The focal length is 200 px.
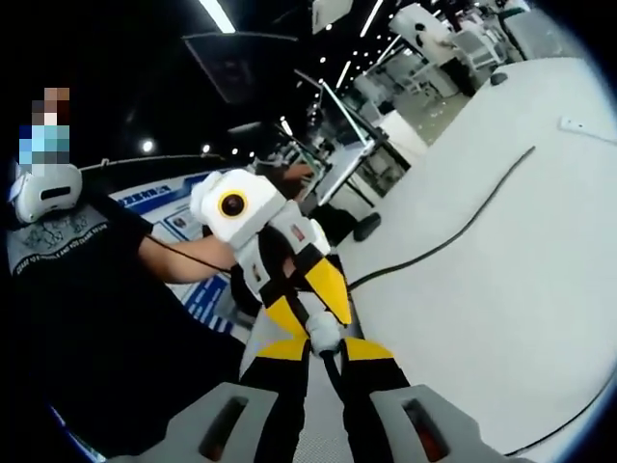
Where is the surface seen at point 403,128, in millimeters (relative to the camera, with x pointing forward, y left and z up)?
(1625, -824, 1071)

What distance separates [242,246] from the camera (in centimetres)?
20.1

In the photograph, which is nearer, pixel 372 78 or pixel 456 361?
pixel 456 361

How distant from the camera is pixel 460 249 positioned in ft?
0.87

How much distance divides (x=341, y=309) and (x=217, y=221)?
0.13 meters

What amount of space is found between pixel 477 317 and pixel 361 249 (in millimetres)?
371

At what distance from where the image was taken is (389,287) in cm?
35.0

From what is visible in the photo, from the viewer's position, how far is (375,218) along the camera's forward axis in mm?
528

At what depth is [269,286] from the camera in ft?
0.52

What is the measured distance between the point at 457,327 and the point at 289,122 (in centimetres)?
518.2

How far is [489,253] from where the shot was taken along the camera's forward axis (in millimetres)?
211

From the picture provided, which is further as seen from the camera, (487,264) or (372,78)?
(372,78)

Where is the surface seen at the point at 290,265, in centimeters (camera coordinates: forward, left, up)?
(21.2, 2.8, -2.7)

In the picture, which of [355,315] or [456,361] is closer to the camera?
[456,361]

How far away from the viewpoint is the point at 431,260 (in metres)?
0.31

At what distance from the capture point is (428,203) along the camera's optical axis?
40.8cm

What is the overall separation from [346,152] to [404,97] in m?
4.95

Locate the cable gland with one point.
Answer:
[324, 331]
